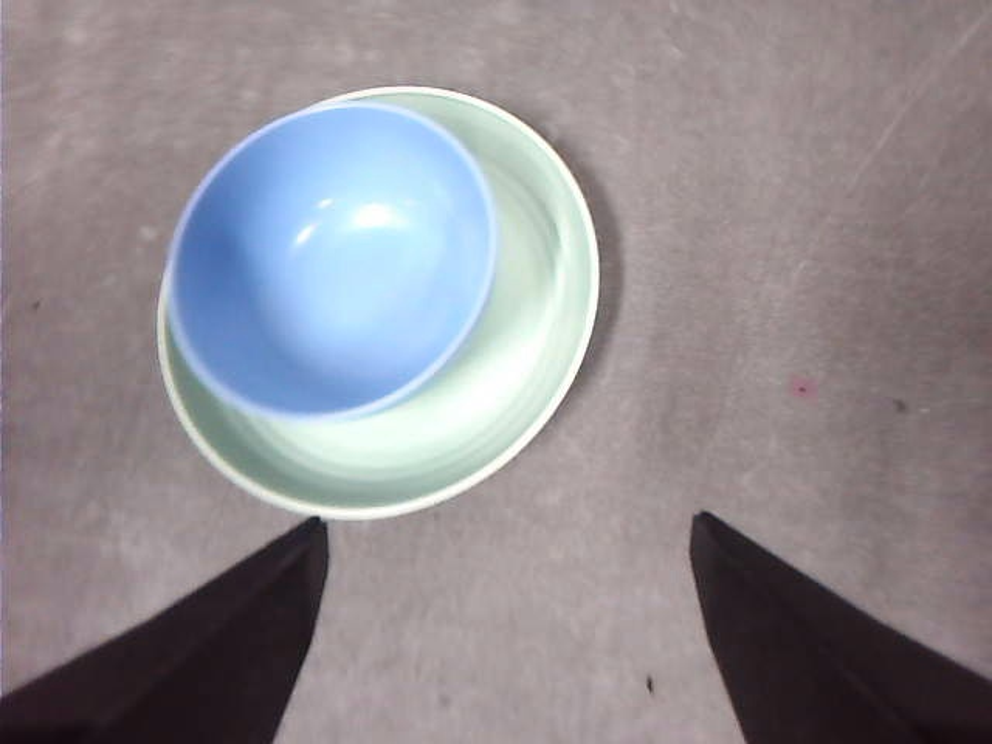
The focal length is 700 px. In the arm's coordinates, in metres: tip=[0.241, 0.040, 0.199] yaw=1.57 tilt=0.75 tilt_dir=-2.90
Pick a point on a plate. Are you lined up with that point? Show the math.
Plate: at (512, 389)
Going straight down, the gripper lands at: (600, 588)
Gap right in the image ≈ -0.035 m
Gap up in the image ≈ 0.083 m
Image right, in the arm's axes = (cos(yaw), sin(yaw)) = (cos(1.57), sin(1.57)) = (0.001, 1.000)
Image up, in the arm's axes = (-sin(yaw), cos(yaw)) = (-1.000, 0.001)
Move = gap right × image right + gap up × image up = -0.035 × (0.001, 1.000) + 0.083 × (-1.000, 0.001) = (-0.083, -0.035) m
Goal = tip + move = (0.241, 0.040) + (-0.083, -0.035) = (0.158, 0.005) m
Length of the move = √((-0.083)² + (-0.035)²) = 0.090 m
Lined up (within 0.02 m)? 0.090 ≥ 0.02, so no
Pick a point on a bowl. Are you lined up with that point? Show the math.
Bowl: at (334, 256)
Going straight down, the gripper lands at: (600, 588)
Gap right in the image ≈ -0.124 m
Gap up in the image ≈ 0.155 m
Image right, in the arm's axes = (cos(yaw), sin(yaw)) = (cos(1.57), sin(1.57)) = (0.001, 1.000)
Image up, in the arm's axes = (-sin(yaw), cos(yaw)) = (-1.000, 0.001)
Move = gap right × image right + gap up × image up = -0.124 × (0.001, 1.000) + 0.155 × (-1.000, 0.001) = (-0.155, -0.124) m
Goal = tip + move = (0.241, 0.040) + (-0.155, -0.124) = (0.086, -0.084) m
Length of the move = √((-0.155)² + (-0.124)²) = 0.198 m
Lined up (within 0.02 m)? 0.198 ≥ 0.02, so no
